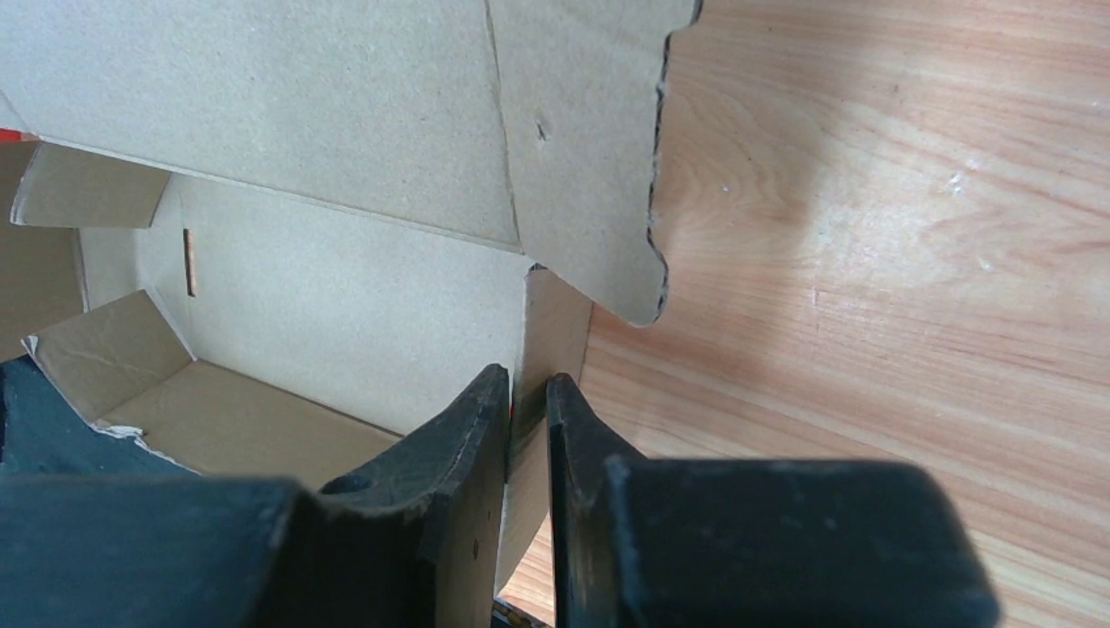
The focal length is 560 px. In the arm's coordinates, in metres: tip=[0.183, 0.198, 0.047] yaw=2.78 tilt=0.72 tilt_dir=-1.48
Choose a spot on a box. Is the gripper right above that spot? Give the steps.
Box: at (317, 166)
Going straight down, the gripper lands at: (569, 344)
Gap right in the picture ≈ -0.041 m
Gap up in the picture ≈ 0.055 m
Picture right, in the arm's axes = (cos(yaw), sin(yaw)) = (cos(2.78), sin(2.78)) = (-0.935, 0.354)
Picture up, in the arm's axes = (-sin(yaw), cos(yaw)) = (-0.354, -0.935)
Move = gap right × picture right + gap up × picture up = -0.041 × (-0.935, 0.354) + 0.055 × (-0.354, -0.935) = (0.019, -0.066) m
New position = tip + move = (0.183, 0.198) + (0.019, -0.066) = (0.202, 0.132) m
Length of the move = √(0.019² + (-0.066)²) = 0.069 m
Lined up (within 0.02 m)? 0.069 ≥ 0.02, so no
